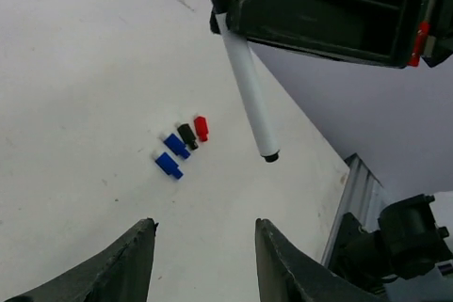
[request] How far would my fingertips travel in a straight line to get to the red cap at 202,129? Round it.
[reply] about 33cm
